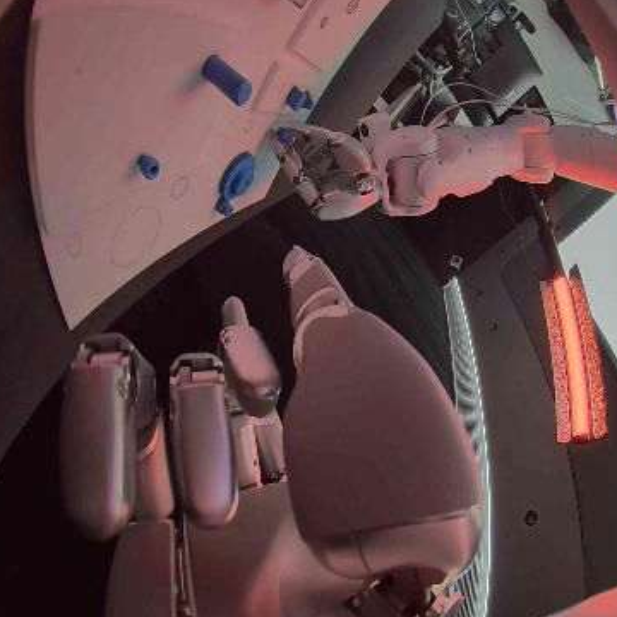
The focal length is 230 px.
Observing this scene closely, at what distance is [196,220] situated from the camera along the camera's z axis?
286 millimetres

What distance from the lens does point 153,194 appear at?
0.592 ft

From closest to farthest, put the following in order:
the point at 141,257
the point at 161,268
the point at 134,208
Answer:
the point at 134,208, the point at 141,257, the point at 161,268

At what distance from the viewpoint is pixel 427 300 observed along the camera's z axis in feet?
8.06

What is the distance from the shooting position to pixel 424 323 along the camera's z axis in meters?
2.12

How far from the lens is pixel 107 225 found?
5.75 inches

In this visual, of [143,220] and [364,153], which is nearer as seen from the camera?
[143,220]

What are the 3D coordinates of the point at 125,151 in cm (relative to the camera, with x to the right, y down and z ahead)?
(-13.0, -9.6, 12.4)

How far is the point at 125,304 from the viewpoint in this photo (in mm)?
257

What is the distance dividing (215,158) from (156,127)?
0.10 m

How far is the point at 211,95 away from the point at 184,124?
0.03 m

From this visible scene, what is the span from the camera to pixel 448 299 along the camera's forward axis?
307.3 cm

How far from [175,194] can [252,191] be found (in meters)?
0.20

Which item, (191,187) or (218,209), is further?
(218,209)

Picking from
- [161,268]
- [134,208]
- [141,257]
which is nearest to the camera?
[134,208]

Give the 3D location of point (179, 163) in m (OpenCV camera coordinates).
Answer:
(-0.121, -0.114, 0.186)

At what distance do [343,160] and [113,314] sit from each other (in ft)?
1.10

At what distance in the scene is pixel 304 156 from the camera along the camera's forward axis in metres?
0.30

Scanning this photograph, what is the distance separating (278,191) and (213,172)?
0.31 m

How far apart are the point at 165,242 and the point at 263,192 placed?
0.25m

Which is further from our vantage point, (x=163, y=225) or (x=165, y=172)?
(x=163, y=225)

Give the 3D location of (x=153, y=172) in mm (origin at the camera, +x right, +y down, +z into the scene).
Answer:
(-111, -83, 137)

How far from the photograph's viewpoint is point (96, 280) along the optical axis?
16.7 centimetres
